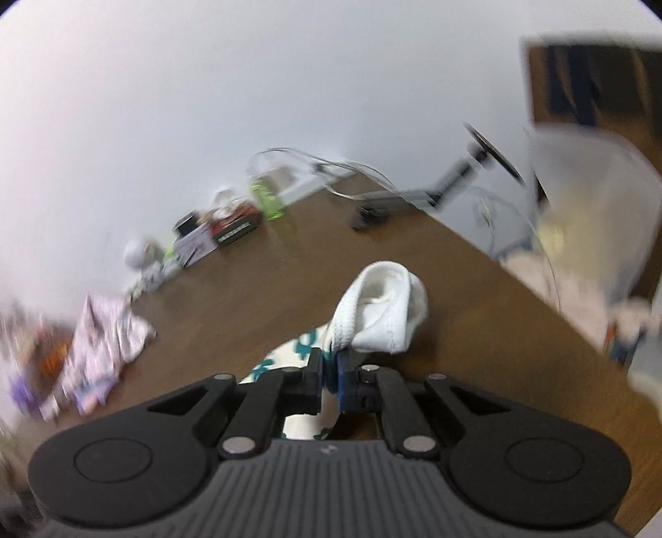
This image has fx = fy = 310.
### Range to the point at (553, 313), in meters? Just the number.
0.186

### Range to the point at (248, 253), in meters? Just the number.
0.540

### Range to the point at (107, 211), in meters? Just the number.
0.623

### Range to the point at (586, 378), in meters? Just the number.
0.138

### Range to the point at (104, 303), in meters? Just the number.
0.543

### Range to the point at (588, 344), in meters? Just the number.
0.153

